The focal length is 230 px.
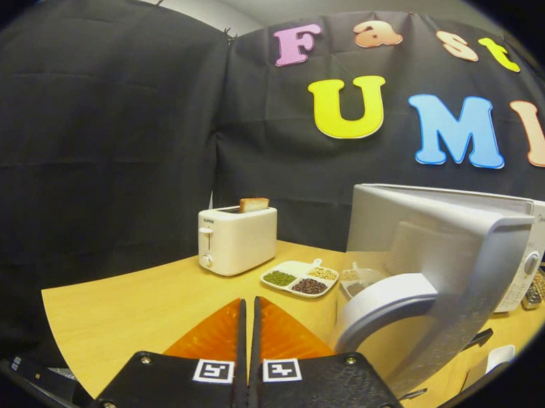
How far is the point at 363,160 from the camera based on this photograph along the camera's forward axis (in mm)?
767

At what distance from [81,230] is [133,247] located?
22.9cm

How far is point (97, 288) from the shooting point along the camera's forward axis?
0.381 meters

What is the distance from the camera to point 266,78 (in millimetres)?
944

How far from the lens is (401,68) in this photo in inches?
25.48

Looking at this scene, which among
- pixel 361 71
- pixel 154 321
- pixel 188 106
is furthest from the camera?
pixel 188 106

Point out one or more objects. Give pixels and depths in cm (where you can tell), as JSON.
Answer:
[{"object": "curved handle", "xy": [383, 306]}, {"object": "wooden desk", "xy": [129, 313], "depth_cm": 32.4}, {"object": "microwave", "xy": [525, 243]}, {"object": "white toaster", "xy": [237, 238], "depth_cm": 51.2}]

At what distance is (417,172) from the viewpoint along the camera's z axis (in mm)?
666

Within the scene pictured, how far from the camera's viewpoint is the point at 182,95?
0.861 m

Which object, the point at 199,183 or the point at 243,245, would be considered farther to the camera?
the point at 199,183

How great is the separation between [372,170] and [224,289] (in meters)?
0.650

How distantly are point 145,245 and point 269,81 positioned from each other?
3.280ft

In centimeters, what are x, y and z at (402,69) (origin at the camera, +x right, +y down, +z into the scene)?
(53.9, -62.1, 64.7)

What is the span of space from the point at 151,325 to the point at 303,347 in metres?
0.354

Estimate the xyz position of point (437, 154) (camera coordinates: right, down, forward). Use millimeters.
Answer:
(571, -197, 617)

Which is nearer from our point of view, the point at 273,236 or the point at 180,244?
the point at 273,236

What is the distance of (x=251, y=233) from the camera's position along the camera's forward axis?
550mm

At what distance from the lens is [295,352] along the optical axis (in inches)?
3.13
